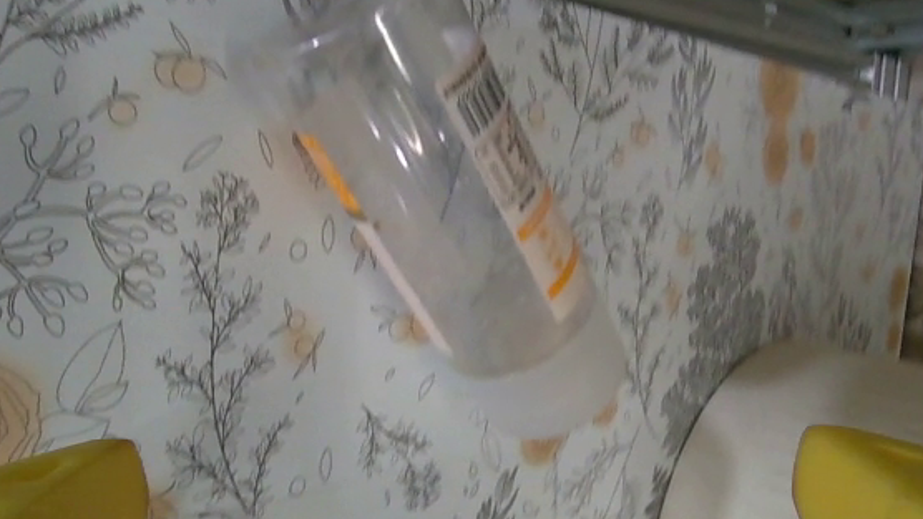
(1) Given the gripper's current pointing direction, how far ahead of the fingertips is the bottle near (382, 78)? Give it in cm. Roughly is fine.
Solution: 9cm forward.
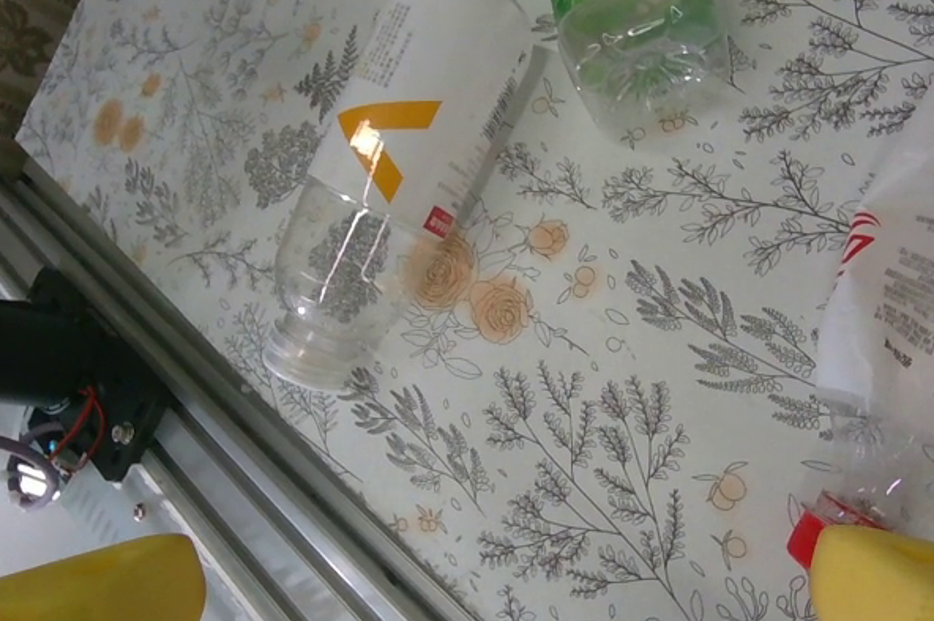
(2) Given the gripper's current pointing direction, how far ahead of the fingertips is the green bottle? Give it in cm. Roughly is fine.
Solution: 16cm forward.
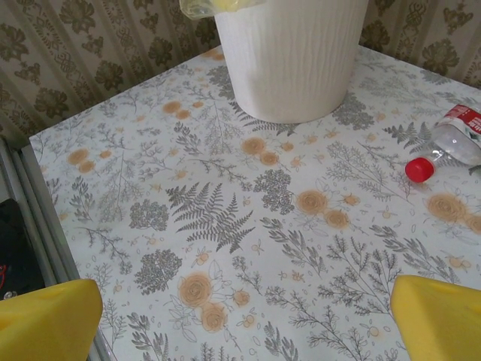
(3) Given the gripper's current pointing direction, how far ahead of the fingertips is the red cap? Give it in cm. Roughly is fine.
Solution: 28cm forward.
